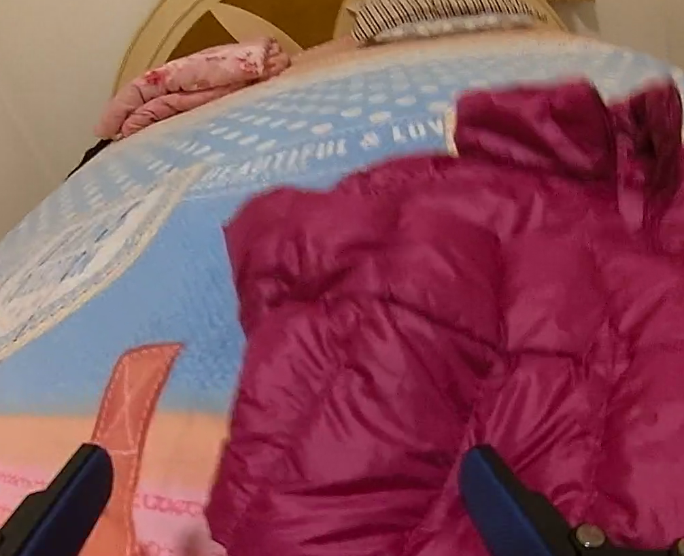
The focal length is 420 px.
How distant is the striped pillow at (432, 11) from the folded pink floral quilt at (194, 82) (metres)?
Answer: 0.758m
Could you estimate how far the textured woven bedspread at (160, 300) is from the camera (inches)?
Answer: 11.0in
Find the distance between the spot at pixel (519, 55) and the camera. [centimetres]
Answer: 71.7cm
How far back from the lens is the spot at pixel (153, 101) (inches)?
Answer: 40.7in
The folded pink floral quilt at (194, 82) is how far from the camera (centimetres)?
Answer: 101.7cm
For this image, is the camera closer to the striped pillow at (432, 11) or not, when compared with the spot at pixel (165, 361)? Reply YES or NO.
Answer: NO
